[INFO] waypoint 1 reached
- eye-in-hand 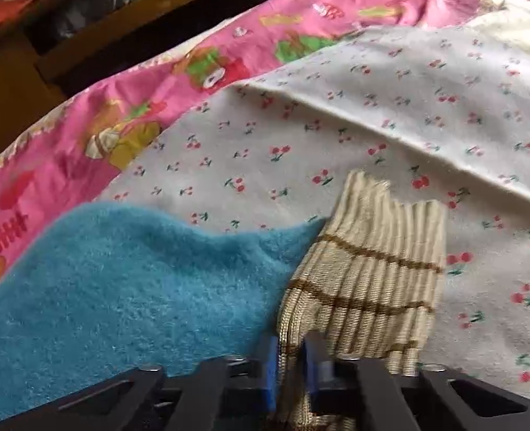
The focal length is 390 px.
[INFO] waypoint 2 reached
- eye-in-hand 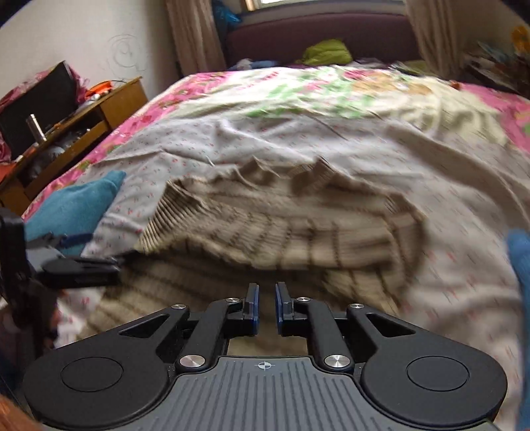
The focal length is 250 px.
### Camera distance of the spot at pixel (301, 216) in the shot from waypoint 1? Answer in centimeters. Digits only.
26.1

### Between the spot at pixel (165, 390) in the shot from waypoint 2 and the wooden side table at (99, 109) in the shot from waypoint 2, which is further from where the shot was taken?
wooden side table at (99, 109) in the shot from waypoint 2

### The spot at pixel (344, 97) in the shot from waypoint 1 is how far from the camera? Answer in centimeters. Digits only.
31.7

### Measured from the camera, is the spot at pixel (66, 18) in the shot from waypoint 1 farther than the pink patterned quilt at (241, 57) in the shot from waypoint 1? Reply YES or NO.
YES

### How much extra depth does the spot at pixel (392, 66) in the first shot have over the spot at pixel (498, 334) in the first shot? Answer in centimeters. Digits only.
15.0

